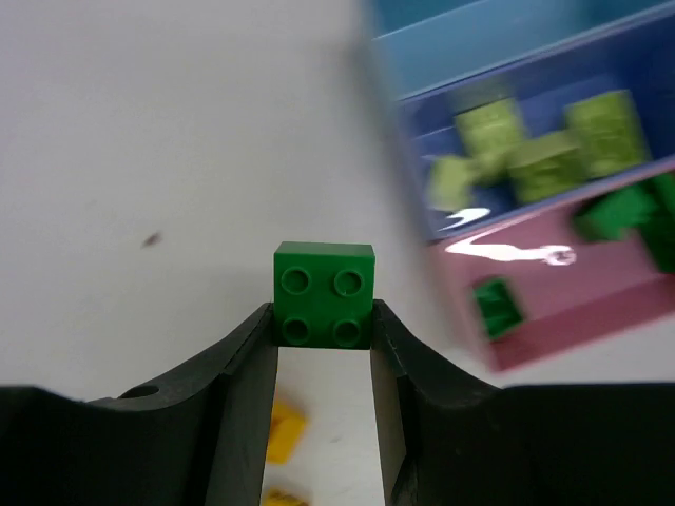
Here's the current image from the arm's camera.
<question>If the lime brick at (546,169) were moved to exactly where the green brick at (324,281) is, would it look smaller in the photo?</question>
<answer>no</answer>
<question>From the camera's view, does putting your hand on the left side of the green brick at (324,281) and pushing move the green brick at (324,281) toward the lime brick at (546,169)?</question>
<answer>yes</answer>
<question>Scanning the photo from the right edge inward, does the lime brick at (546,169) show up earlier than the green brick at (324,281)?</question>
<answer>yes</answer>
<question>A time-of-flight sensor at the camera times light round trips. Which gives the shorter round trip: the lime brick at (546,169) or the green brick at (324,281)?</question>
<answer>the green brick</answer>
